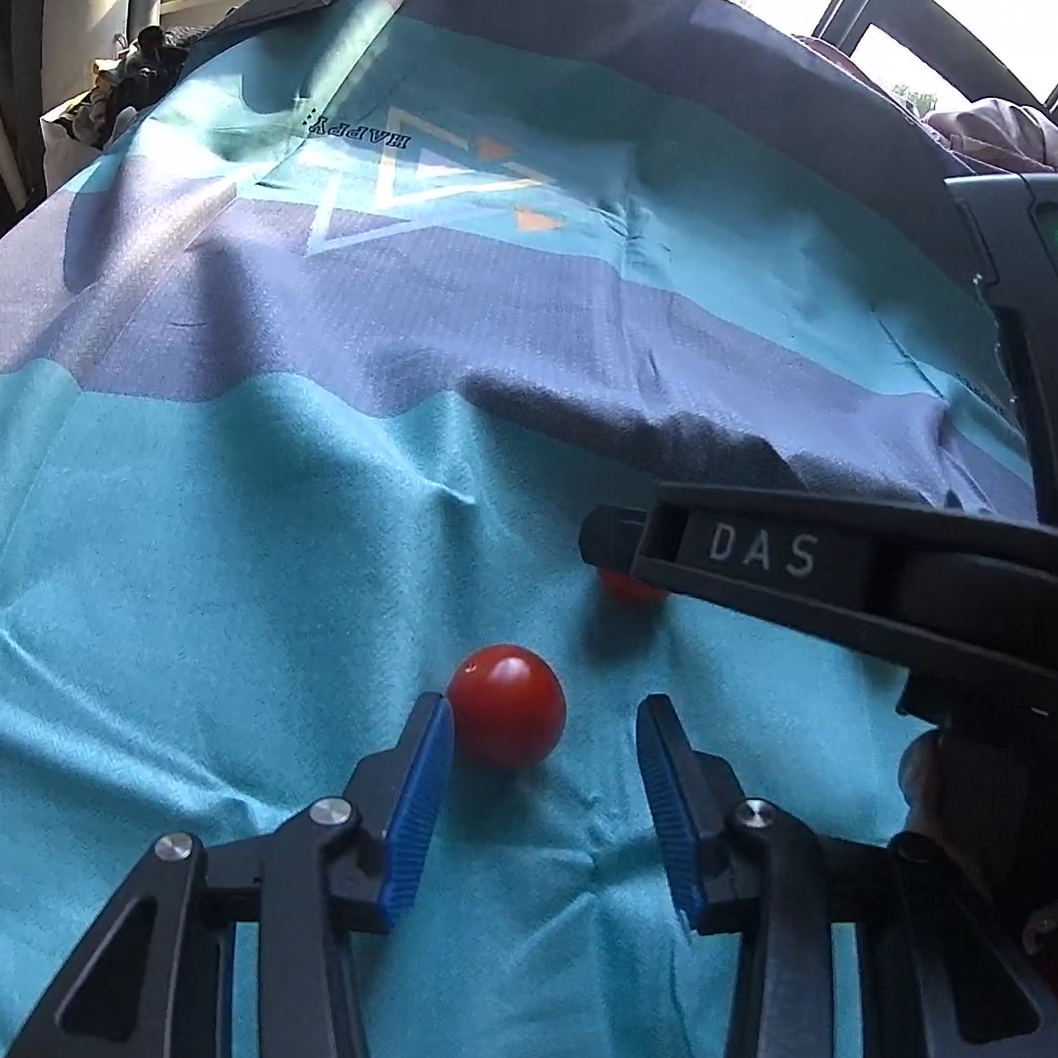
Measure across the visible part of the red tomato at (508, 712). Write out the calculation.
Actual size ~ 3.2 cm
Endpoints: (495, 644), (520, 768)
Apparent size = sqrt((520 - 495)**2 + (768 - 644)**2) = 126 px
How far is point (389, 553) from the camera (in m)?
0.127
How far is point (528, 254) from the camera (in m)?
0.257
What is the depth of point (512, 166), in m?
0.308
